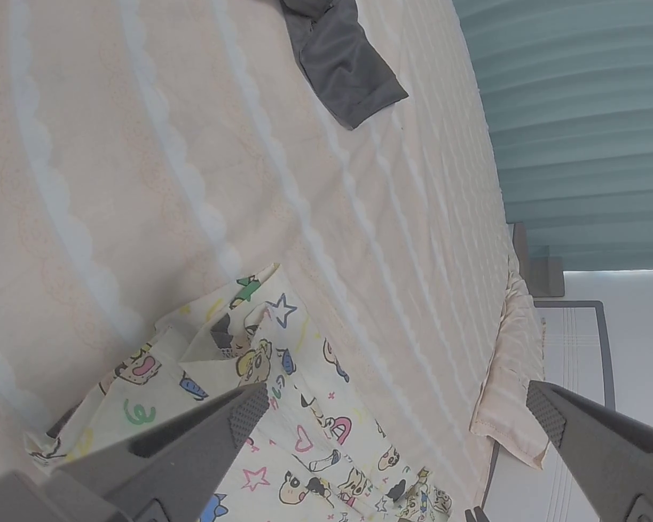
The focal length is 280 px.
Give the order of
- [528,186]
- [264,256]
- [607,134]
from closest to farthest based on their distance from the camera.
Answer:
[264,256]
[607,134]
[528,186]

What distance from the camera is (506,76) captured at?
942 millimetres

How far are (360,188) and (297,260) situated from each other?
11.9 centimetres

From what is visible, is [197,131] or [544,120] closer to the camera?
[197,131]

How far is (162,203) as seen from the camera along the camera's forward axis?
0.542 ft

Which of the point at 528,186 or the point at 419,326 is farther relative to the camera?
the point at 528,186

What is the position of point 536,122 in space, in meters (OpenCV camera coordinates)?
(0.966, -0.676, 0.968)

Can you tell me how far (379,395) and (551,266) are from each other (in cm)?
158.5

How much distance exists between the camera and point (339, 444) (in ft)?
0.85

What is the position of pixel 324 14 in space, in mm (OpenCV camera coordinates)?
(-17, -262, 238)

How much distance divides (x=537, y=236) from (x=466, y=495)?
55.47 inches

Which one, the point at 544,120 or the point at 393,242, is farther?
the point at 544,120

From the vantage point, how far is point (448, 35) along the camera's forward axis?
0.60 metres

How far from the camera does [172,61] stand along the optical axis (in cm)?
16.1

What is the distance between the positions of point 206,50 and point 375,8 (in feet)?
1.05

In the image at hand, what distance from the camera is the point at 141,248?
0.16 metres

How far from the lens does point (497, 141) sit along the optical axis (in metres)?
1.14

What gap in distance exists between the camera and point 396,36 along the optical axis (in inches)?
14.65

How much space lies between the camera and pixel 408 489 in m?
0.34

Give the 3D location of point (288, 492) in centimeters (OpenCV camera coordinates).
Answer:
(-4.4, 19.6, 20.0)

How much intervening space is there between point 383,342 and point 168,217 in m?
0.26

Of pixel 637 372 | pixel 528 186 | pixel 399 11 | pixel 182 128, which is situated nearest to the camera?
pixel 182 128

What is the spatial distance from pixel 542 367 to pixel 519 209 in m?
0.89
